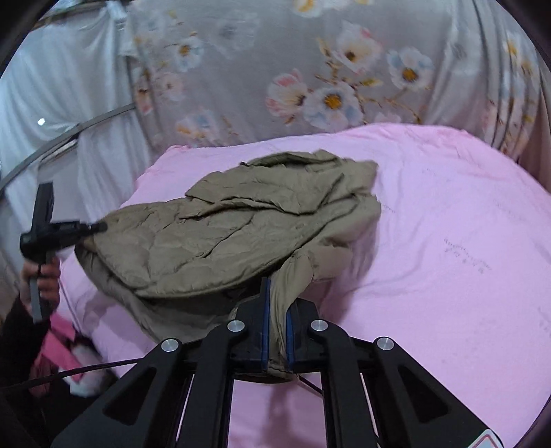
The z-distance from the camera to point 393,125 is 613 mm.
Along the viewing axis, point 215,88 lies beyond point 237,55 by 135 mm.
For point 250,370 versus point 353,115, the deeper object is point 353,115.
